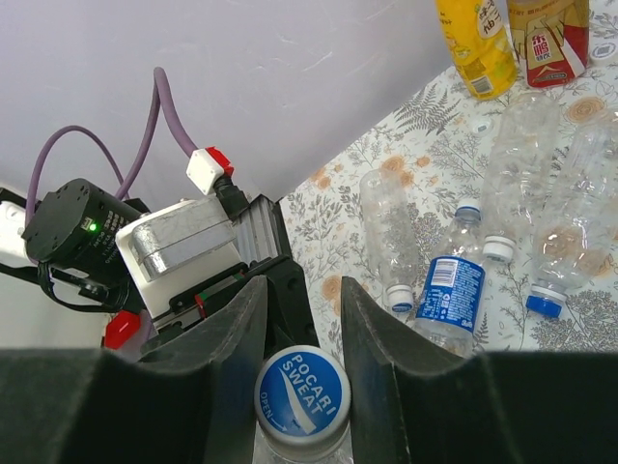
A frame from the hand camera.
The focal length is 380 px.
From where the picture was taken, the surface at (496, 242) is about 411 mm away.
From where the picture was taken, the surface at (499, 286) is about 431 mm away.
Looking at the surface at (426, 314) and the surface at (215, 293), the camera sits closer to the surface at (215, 293).
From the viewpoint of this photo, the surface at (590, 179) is 420 mm away.
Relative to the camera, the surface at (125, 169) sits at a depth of 704 mm.
